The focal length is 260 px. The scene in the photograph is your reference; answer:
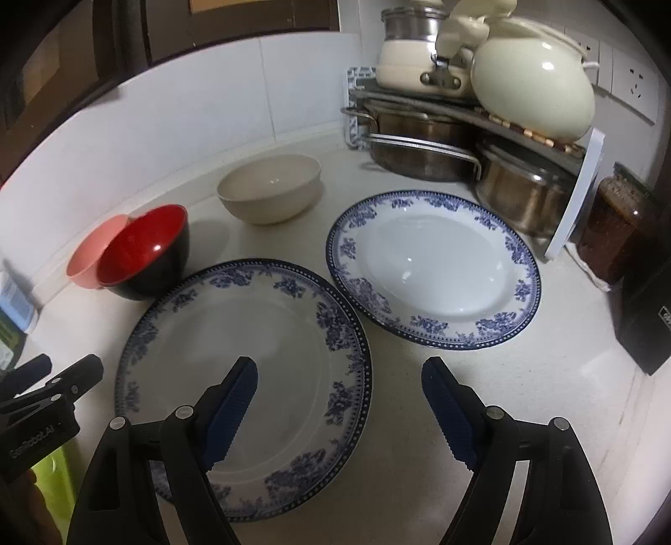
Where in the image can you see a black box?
(646, 319)

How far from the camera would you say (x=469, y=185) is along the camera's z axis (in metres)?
0.34

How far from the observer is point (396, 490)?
0.12 metres

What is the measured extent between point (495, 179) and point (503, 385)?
240mm

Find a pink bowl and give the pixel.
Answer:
(90, 260)

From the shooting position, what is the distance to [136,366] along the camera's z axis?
0.17 m

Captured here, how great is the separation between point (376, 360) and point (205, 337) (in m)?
0.14

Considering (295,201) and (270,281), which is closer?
(270,281)

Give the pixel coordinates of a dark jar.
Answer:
(612, 227)

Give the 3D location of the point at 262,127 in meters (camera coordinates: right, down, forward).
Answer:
(-0.121, -0.258, 0.348)

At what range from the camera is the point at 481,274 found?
0.22 meters

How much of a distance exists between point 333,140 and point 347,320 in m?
0.38

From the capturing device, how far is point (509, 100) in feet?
0.53

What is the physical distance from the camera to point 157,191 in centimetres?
31.3

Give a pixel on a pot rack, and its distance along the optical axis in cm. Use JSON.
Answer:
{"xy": [517, 130], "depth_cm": 17.8}

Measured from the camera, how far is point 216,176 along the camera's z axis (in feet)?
1.15

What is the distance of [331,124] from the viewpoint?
0.40 metres

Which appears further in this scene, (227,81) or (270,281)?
(227,81)

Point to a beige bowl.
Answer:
(269, 189)

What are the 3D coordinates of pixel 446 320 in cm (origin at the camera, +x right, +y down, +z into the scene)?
(8.6, 2.7, 18.8)

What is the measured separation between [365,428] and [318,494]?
54mm

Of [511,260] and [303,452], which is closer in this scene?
[303,452]
